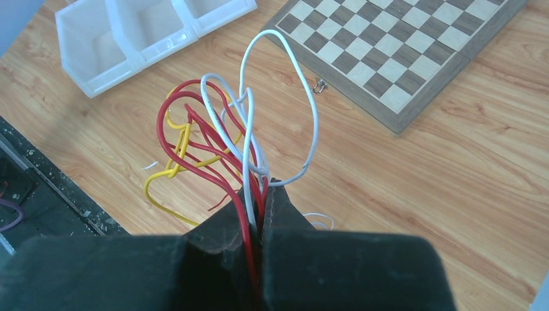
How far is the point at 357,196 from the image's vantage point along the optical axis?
0.391 m

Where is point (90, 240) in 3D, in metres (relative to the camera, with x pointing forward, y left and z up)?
(0.034, 0.022, -0.011)

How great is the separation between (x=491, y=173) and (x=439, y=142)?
70 millimetres

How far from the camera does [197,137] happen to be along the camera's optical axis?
18.82 inches

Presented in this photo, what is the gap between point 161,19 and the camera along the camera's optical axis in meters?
0.575

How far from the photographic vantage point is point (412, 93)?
1.259 feet

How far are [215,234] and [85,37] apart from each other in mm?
683

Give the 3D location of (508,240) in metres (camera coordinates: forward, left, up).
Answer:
(0.334, -0.288, -0.105)

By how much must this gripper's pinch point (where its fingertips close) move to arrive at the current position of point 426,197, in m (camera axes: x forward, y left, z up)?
(0.219, -0.213, -0.040)

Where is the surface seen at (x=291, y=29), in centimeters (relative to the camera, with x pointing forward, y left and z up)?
(46.2, -3.2, 20.8)

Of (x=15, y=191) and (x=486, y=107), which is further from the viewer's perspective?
(x=15, y=191)

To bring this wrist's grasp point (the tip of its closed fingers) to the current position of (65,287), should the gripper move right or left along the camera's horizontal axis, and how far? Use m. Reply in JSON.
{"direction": "left", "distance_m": 0.017}

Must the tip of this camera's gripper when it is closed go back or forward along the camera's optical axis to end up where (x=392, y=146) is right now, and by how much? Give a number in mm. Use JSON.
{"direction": "forward", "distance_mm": 247}

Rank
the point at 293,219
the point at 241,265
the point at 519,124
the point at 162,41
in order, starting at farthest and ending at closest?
the point at 162,41 > the point at 519,124 > the point at 293,219 > the point at 241,265

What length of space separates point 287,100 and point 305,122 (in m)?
0.050

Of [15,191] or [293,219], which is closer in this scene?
[293,219]

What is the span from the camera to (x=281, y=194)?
4.73 inches

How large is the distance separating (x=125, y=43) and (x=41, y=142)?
29.0 centimetres

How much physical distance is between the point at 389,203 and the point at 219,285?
0.367 meters

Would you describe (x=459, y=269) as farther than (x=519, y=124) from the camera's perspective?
No

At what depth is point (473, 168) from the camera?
363 millimetres

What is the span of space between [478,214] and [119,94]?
0.632 metres

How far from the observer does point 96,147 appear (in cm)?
53.1

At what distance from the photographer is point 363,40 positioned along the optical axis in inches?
16.70

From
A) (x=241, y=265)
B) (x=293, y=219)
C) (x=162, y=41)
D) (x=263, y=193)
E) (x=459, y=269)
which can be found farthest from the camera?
(x=162, y=41)

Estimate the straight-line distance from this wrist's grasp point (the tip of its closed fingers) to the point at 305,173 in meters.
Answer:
0.274

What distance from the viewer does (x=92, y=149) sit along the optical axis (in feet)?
1.747
